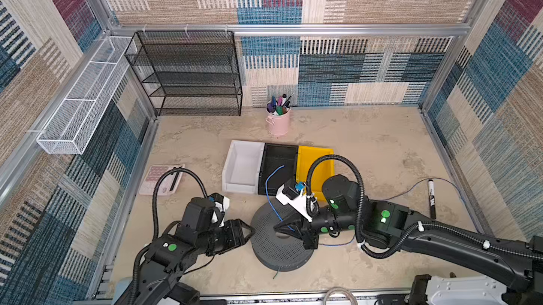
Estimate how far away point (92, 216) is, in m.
0.847
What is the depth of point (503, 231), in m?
0.851
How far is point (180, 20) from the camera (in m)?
0.956
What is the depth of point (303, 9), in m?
0.946
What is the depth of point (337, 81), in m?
1.187
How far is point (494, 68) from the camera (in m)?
0.879
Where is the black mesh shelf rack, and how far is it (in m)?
(184, 73), 1.128 m
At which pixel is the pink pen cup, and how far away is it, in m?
(280, 125), 1.104 m
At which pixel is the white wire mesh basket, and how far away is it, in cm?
(69, 130), 71.2 cm
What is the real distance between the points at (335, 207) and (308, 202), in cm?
6.1
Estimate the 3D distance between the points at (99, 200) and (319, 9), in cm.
93.1
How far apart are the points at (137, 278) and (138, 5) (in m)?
0.810
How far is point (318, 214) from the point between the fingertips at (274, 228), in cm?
12.2
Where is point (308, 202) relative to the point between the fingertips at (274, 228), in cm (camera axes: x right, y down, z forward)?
7.1, -7.8, -7.5
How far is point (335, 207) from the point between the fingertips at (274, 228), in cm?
18.1
